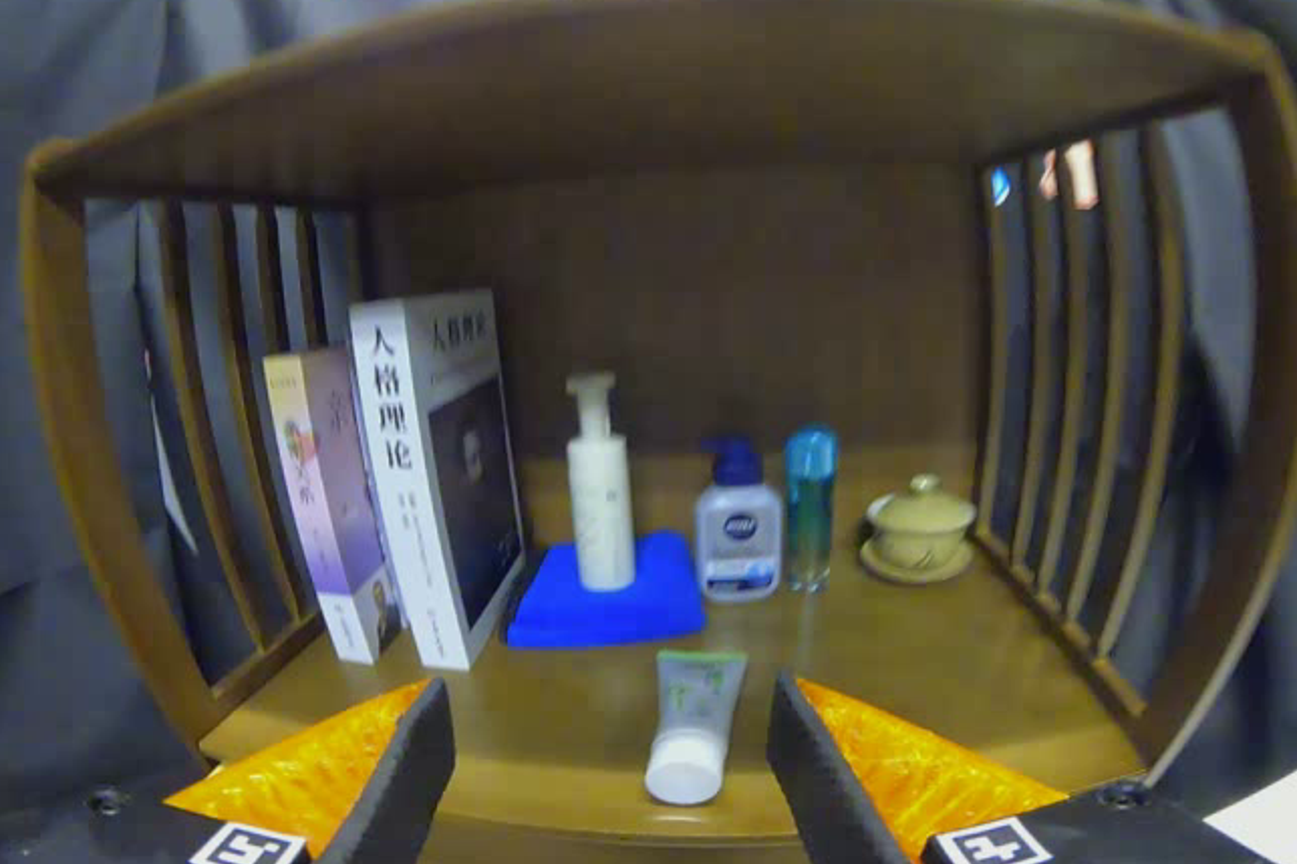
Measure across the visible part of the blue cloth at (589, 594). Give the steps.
Actual size ~ 12.9 cm
Edges: (517, 604), (693, 581)
Size in the image = sqrt((693 - 517)**2 + (604 - 581)**2) = 177 px
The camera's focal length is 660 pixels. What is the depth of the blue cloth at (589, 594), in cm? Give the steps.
Depth = focal length * actual size / size in the image = 660 * 12.9 / 177 = 48.1 cm
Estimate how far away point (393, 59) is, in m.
0.20
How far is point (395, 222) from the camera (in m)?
0.49
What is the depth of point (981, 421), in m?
0.47
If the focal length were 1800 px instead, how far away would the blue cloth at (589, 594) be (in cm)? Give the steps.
Depth = focal length * actual size / size in the image = 1800 * 12.9 / 177 = 131.2 cm
